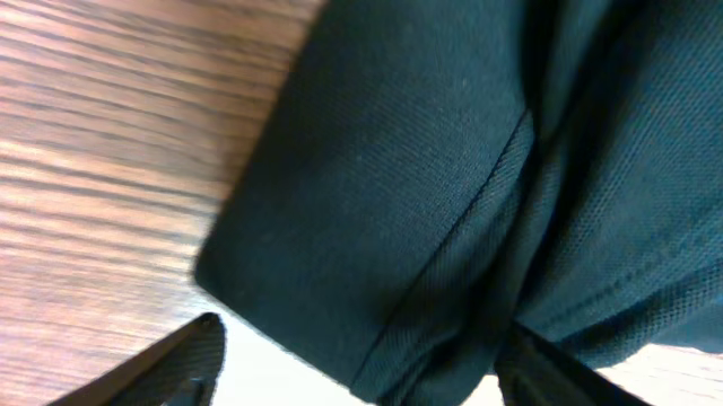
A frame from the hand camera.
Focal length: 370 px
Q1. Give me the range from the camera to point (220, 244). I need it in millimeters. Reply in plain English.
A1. Depth: 113 millimetres.

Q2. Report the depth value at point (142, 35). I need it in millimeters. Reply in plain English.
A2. It's roughly 91 millimetres from the lens.

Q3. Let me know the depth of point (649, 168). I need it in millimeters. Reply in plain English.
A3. Maybe 83 millimetres.

